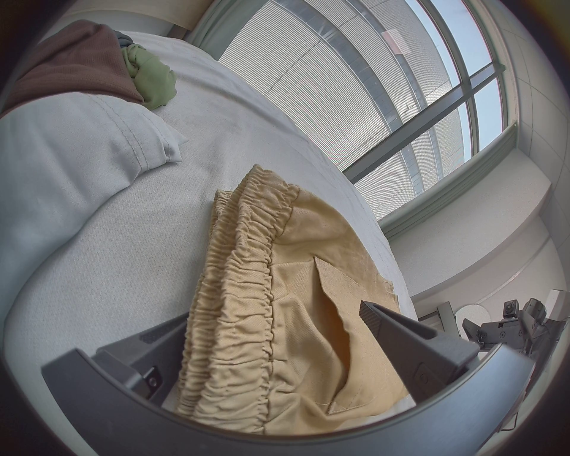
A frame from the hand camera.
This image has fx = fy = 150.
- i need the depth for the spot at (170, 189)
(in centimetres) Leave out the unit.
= 10.1
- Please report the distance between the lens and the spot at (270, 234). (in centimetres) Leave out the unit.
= 8.9
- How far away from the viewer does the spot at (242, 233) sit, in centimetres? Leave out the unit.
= 7.2
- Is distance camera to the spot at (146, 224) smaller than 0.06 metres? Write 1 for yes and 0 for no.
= 0
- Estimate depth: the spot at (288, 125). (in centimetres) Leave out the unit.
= 58.5
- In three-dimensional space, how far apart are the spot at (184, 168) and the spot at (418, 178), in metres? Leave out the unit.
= 1.970
